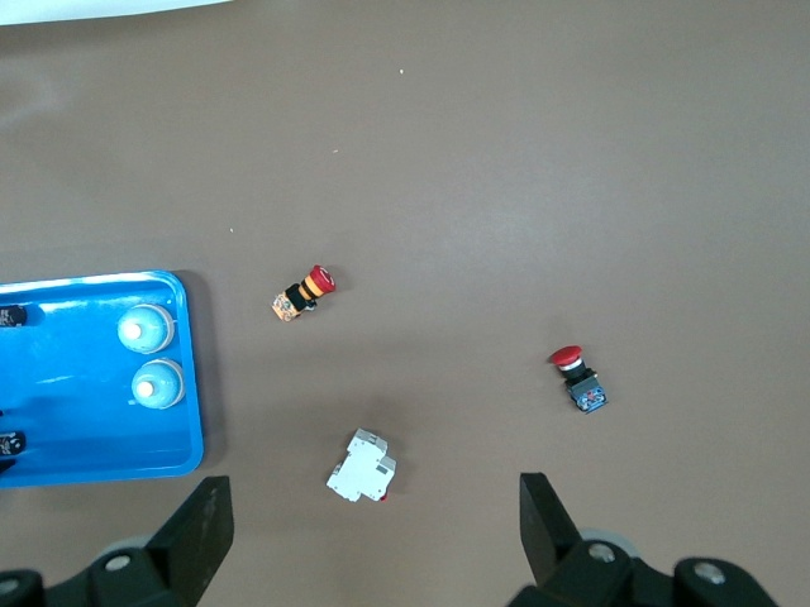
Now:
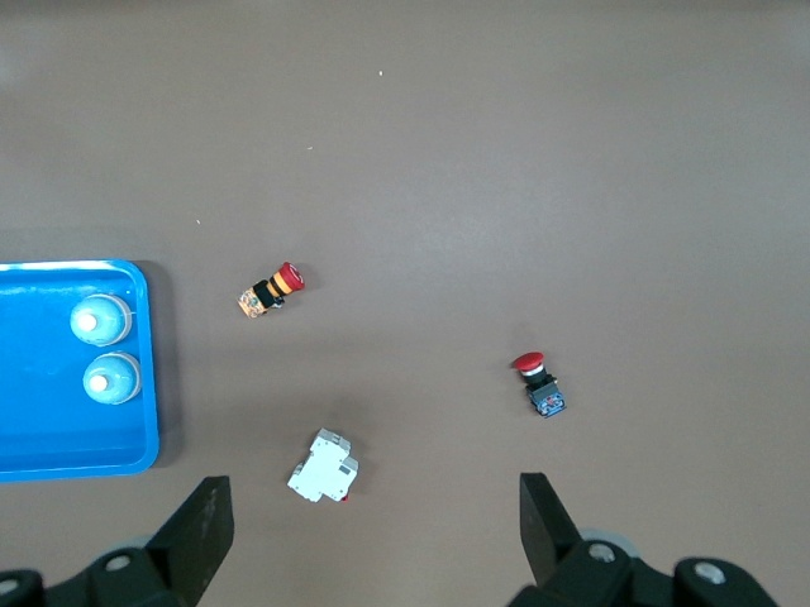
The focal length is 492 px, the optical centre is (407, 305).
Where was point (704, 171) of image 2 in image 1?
[750, 146]
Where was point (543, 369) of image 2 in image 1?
[582, 363]
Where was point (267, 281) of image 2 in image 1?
[299, 284]
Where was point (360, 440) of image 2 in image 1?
[397, 440]
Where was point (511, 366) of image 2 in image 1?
[549, 360]
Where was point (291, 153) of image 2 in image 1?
[317, 157]
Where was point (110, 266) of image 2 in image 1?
[152, 277]
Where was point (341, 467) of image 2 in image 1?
[378, 466]
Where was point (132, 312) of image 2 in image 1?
[173, 321]
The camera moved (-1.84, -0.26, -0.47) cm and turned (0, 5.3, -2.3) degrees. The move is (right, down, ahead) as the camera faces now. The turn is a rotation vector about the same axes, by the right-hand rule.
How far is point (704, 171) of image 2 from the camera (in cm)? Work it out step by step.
Match in image 1: (750, 146)
Lens distortion: small
Without the rotation = (750, 146) rotated by (0, -5.3, 2.3) degrees = (692, 167)
Disparity in x = 692 − 704 = -12 px
Pixels from centre = 692 − 407 = 285 px
Depth = (focal length × move right − pixels from centre × move ahead) / disparity = (492 × (-1.84) − 285 × (-0.47)) / (-12) = (-905.28 − (-133.95)) / (-12) = -771.33 / (-12) = 64.3 cm
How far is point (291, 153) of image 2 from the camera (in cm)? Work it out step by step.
Match in image 1: (317, 157)
Lens distortion: small
Without the rotation = (317, 157) rotated by (0, -5.3, 2.3) degrees = (275, 149)
Disparity in x = 275 − 291 = -16 px
Pixels from centre = 275 − 407 = -132 px
Depth = (focal length × move right − pixels from centre × move ahead) / disparity = (492 × (-1.84) − (-132) × (-0.47)) / (-16) = (-905.28 − 62.04) / (-16) = -967.32 / (-16) = 60.5 cm
